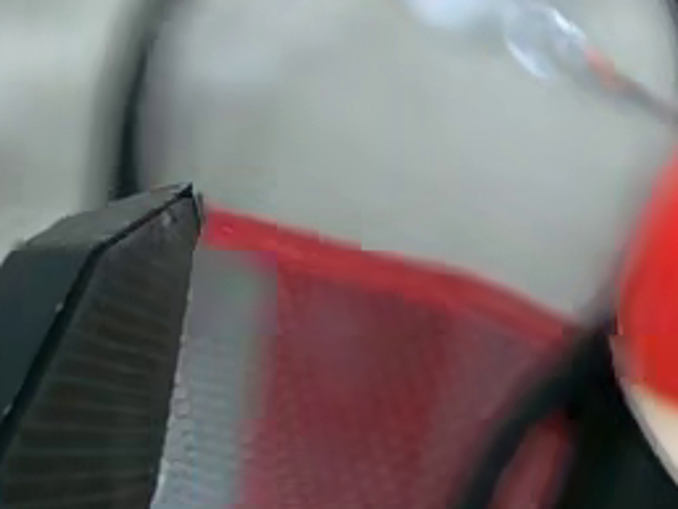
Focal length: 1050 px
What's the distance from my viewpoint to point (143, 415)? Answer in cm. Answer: 9.0
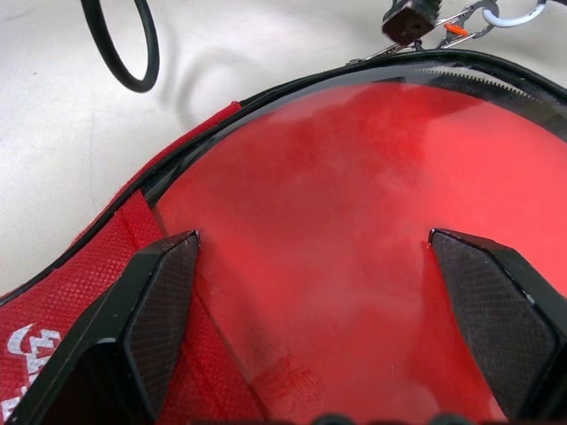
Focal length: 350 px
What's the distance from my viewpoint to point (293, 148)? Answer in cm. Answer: 11.8
